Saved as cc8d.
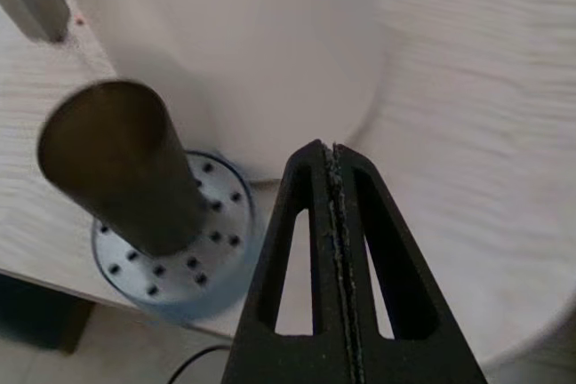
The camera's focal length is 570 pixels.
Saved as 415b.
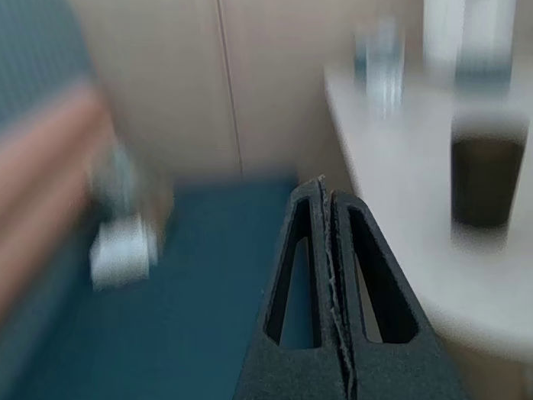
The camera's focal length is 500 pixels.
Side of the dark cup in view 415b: right.
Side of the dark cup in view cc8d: left.
